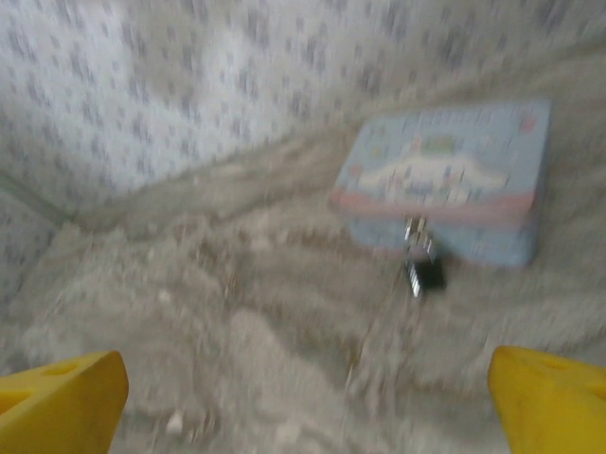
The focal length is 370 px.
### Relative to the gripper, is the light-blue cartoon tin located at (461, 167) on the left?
no

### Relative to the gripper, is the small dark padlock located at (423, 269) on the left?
no

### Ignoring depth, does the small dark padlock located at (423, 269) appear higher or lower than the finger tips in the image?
higher

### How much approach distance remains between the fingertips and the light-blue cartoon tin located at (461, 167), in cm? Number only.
22.1

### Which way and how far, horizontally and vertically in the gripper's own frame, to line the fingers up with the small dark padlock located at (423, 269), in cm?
10.7 to the right, 11.1 down

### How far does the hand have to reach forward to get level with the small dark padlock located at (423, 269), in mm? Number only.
219

